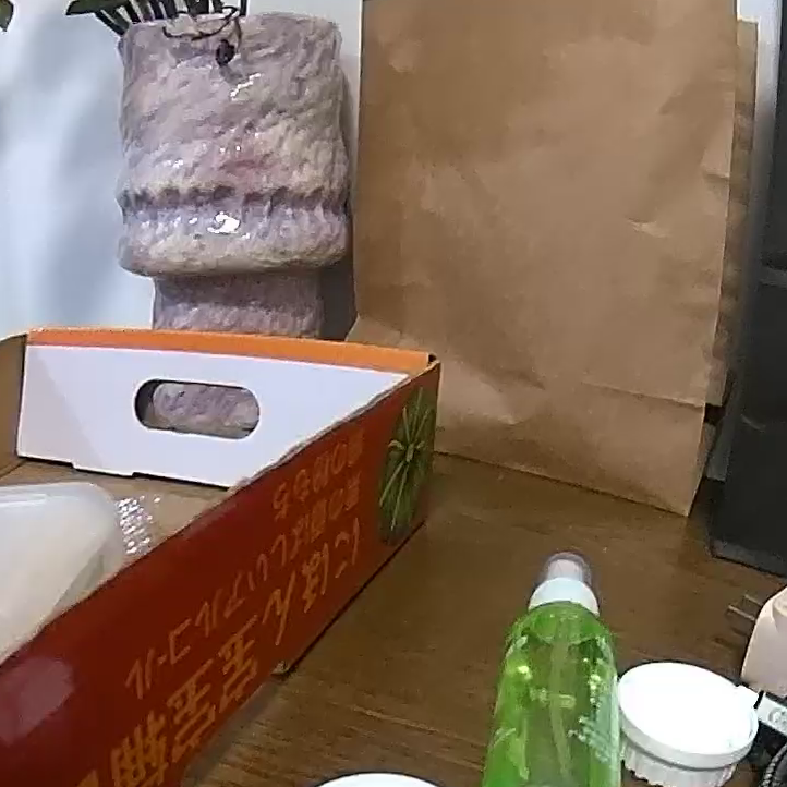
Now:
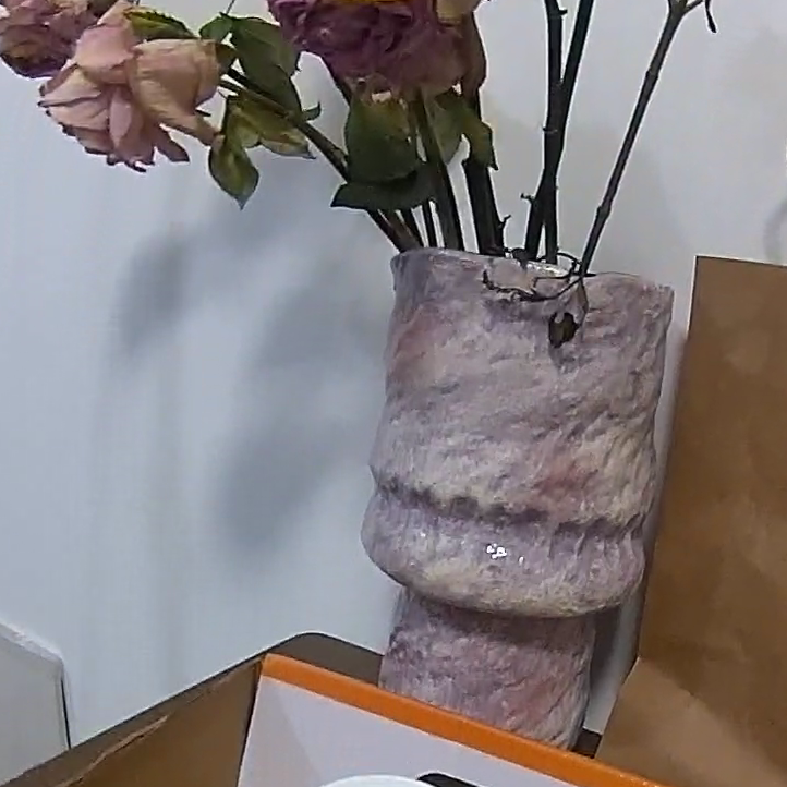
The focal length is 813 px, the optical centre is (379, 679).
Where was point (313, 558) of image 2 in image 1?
[120, 322]
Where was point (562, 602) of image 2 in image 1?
[257, 254]
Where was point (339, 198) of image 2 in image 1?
[72, 9]
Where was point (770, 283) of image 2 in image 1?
[416, 2]
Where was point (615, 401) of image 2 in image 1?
[281, 100]
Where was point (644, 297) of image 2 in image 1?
[299, 25]
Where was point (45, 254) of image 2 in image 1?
out of view
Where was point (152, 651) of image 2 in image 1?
hidden
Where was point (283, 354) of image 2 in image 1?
[82, 162]
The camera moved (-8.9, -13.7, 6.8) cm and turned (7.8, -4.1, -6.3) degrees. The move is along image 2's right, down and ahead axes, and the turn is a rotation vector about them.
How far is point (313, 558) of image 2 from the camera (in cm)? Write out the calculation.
Match in image 1: (120, 322)
Lens distortion: too large to triangulate
Depth by eye ≈ 55.7 cm
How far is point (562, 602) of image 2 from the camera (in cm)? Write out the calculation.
Match in image 1: (257, 254)
Lens distortion: too large to triangulate
Depth by eye ≈ 33.1 cm
